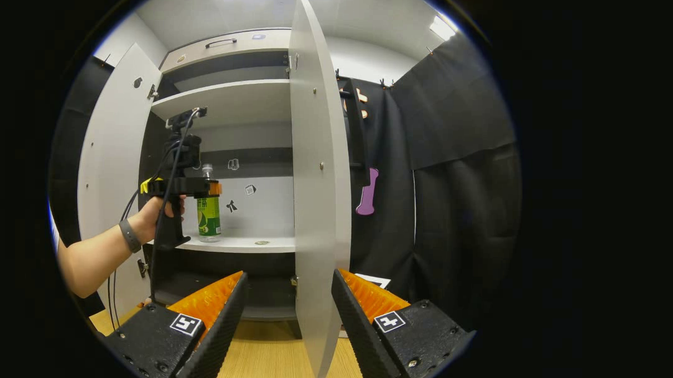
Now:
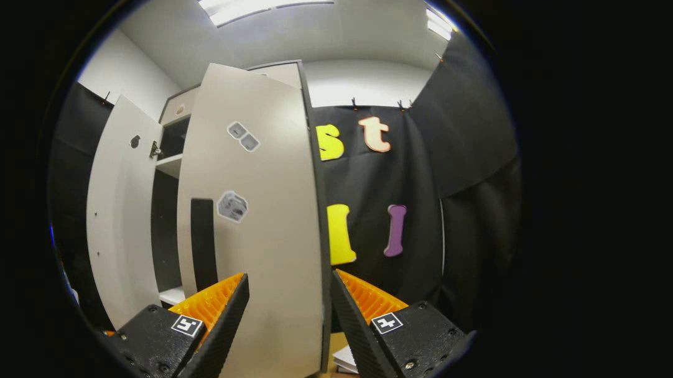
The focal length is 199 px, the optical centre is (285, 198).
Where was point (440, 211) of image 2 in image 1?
[412, 179]
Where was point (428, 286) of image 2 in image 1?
[400, 253]
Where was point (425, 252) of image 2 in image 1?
[397, 215]
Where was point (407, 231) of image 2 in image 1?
[378, 194]
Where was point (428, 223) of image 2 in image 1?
[400, 189]
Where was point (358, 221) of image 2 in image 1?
hidden
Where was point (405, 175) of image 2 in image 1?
[379, 143]
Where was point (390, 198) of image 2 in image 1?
[367, 162]
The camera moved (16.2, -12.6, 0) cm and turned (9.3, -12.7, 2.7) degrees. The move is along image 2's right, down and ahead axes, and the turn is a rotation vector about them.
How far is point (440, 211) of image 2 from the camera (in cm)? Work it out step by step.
Match in image 1: (412, 179)
Lens distortion: too large to triangulate
Depth by eye ≈ 111.4 cm
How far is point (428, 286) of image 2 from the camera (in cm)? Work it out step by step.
Match in image 1: (400, 253)
Lens distortion: too large to triangulate
Depth by eye ≈ 100.0 cm
